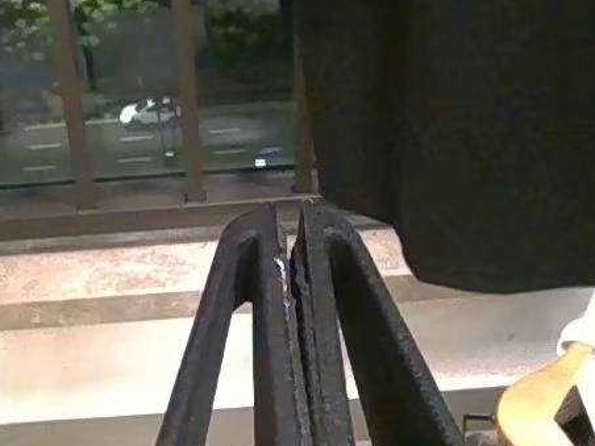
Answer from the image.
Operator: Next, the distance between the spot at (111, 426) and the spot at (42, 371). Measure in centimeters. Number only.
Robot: 11.5
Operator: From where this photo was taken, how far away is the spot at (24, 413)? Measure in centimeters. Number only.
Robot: 102.9
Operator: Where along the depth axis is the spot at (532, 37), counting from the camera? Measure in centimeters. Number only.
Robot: 42.7
